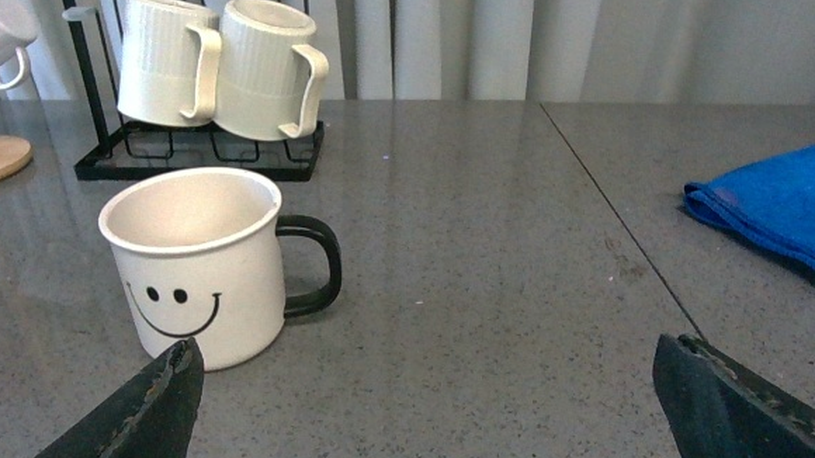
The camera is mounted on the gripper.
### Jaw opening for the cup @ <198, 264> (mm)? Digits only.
106

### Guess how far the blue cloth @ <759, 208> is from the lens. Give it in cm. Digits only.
41.7

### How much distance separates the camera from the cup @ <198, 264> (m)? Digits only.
0.263

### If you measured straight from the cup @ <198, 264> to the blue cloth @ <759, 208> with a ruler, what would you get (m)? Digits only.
0.406

